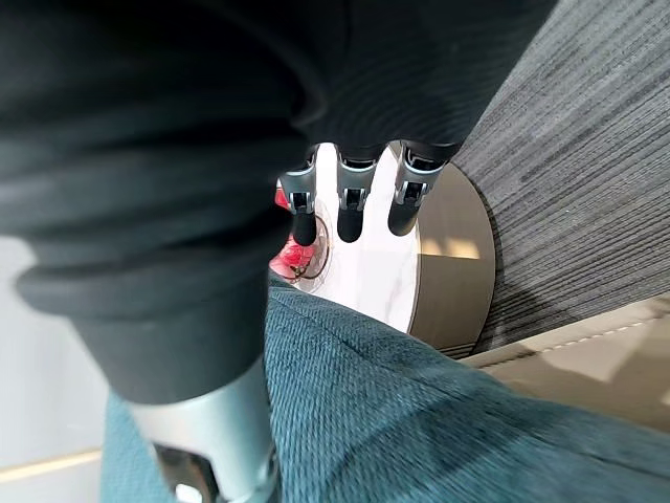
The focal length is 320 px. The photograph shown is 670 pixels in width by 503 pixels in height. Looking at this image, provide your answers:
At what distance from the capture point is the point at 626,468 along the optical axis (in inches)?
4.04

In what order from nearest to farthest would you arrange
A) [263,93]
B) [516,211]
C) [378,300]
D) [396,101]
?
[263,93], [396,101], [378,300], [516,211]

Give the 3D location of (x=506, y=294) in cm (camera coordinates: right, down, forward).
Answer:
(35.1, 5.9, 62.2)

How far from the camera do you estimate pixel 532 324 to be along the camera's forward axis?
0.586 m

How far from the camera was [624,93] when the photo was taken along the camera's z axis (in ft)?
1.628

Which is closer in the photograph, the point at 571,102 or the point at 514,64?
the point at 514,64

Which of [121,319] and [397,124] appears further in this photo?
[397,124]

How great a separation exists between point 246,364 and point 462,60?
0.254ft

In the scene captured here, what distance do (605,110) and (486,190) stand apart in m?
0.215

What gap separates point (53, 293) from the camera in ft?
0.156

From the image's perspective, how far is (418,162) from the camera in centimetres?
13.8

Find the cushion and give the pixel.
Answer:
(418, 420)

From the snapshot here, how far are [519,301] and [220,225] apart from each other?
0.674 metres

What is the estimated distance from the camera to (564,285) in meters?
0.548

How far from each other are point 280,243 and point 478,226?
633 mm

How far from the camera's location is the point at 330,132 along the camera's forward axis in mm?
76

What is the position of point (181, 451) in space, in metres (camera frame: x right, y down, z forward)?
(-0.030, 0.038, 0.065)

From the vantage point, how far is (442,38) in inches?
2.36
